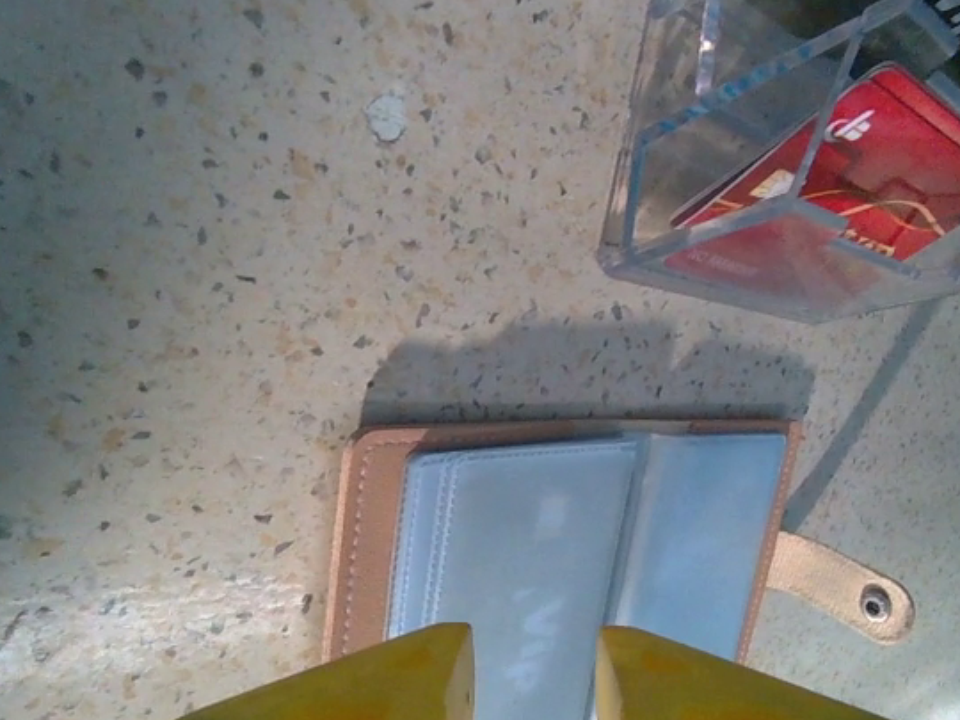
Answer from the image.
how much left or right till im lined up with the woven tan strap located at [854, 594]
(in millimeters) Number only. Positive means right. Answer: 105
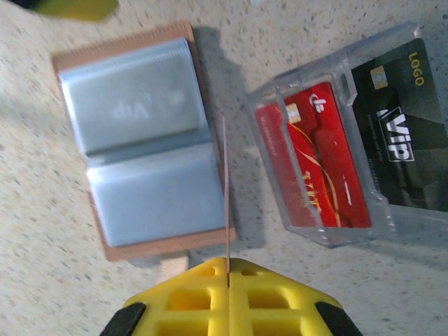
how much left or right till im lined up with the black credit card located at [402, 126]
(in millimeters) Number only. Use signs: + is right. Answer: 92
